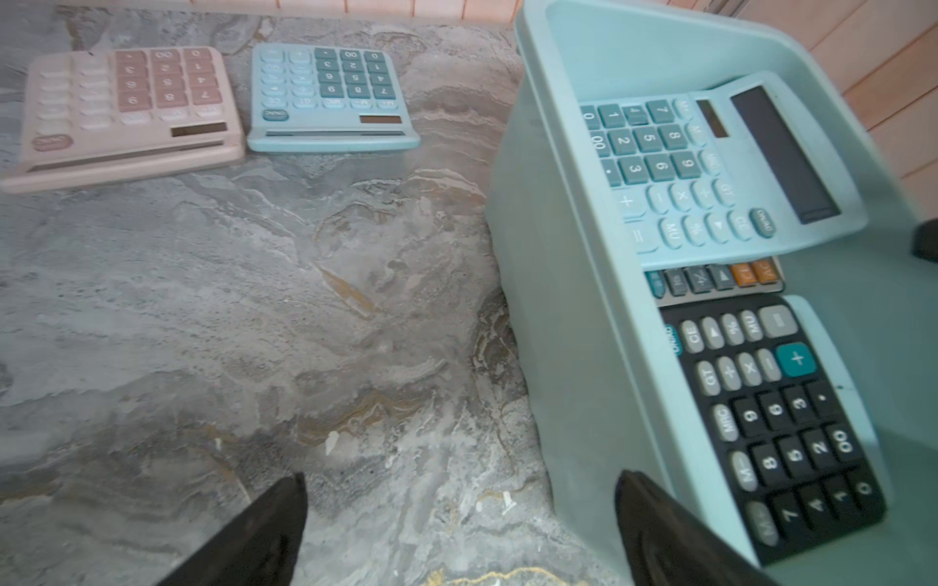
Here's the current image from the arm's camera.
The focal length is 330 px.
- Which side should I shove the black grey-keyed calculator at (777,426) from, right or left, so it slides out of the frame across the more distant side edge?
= right
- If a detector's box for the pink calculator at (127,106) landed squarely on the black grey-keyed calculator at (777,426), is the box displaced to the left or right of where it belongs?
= right
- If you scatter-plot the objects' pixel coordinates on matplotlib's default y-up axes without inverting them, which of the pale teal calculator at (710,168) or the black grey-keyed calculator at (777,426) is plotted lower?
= the pale teal calculator
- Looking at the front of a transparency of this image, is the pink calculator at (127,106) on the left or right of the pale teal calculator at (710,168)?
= left
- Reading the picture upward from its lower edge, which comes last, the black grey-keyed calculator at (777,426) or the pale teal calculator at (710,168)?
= the pale teal calculator
